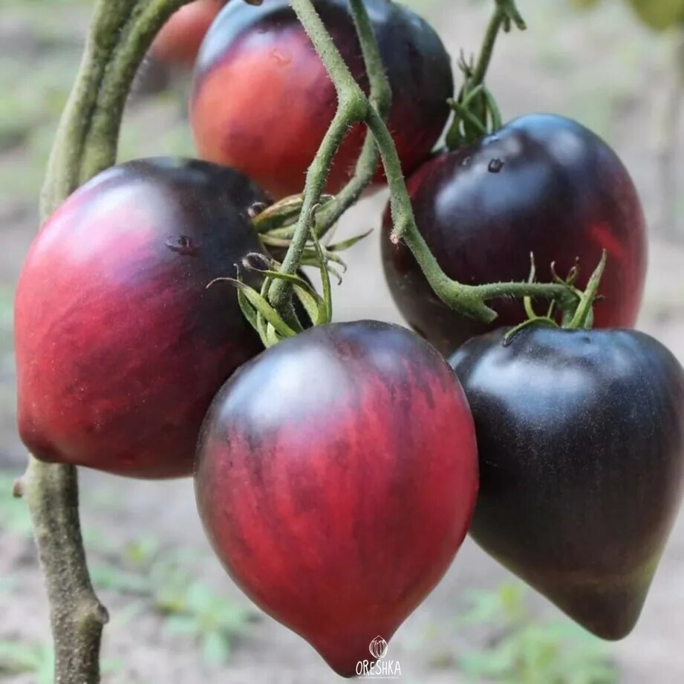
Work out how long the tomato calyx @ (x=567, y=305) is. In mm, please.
39 mm
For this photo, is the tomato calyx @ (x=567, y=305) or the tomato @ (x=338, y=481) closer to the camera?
the tomato
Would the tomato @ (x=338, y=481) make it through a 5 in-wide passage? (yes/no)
yes
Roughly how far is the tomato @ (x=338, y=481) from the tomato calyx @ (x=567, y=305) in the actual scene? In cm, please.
10.8 cm
